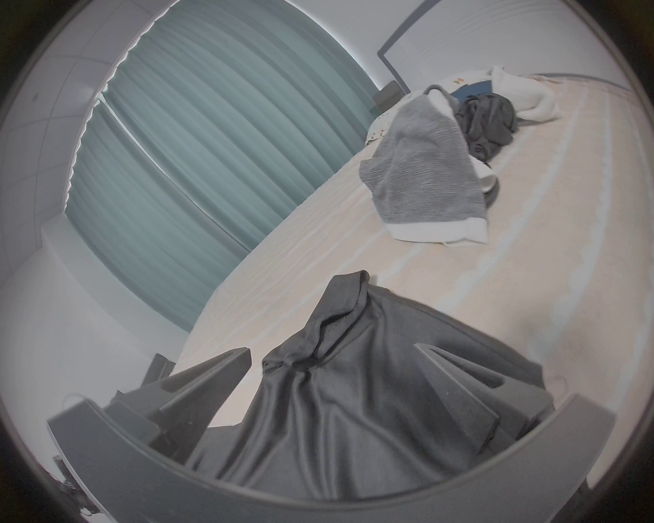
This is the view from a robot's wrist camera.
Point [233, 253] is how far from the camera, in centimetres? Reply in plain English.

In this image, the depth of point [233, 253] is roughly 151.1 centimetres.

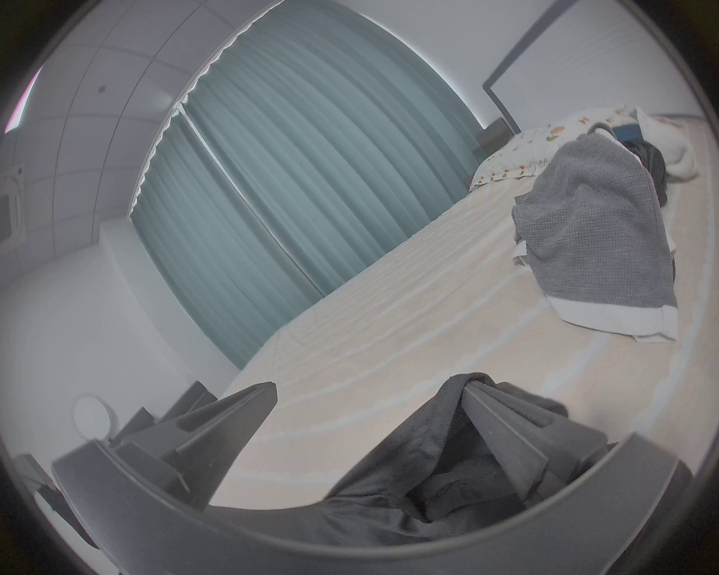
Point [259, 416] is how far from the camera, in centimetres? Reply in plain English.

In this image, the depth of point [259, 416] is roughly 7.4 centimetres.

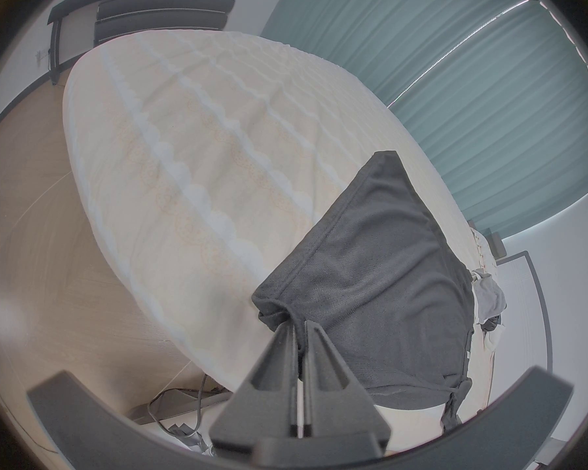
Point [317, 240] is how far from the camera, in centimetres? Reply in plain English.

In this image, the depth of point [317, 240] is roughly 14.7 centimetres.

